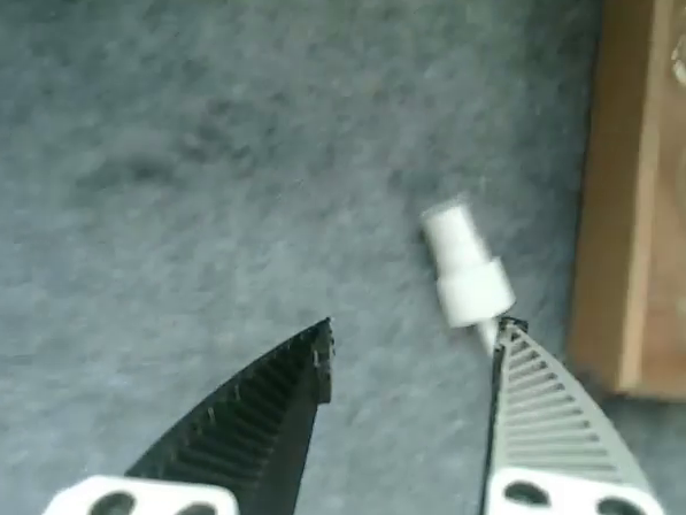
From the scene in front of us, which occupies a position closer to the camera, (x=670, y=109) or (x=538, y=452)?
(x=538, y=452)

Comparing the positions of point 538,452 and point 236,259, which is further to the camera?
point 236,259

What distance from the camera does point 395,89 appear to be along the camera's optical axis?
188 mm

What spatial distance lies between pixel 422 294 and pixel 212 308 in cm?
7.9

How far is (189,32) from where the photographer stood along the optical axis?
19.0 centimetres

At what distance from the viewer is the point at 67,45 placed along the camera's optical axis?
0.629 ft

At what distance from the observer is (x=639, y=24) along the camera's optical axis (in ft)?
0.505

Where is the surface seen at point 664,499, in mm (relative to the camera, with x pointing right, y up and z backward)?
(121, -91, -193)

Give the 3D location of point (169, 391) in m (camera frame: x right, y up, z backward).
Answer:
(-0.066, -0.051, -0.198)

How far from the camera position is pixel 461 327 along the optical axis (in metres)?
0.192

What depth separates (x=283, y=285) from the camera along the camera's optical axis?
0.194 metres

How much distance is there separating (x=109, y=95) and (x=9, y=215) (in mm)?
59

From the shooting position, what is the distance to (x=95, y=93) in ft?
0.631

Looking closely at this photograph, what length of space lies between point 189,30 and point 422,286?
0.414ft

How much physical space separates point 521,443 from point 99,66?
0.188m

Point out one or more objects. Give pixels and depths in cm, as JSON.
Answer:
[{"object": "carpet", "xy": [185, 137], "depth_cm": 19.2}, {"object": "cardboard box", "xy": [615, 216], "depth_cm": 16.0}]

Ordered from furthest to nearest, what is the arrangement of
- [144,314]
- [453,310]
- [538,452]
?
[144,314], [453,310], [538,452]

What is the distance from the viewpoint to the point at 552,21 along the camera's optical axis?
18.4 centimetres
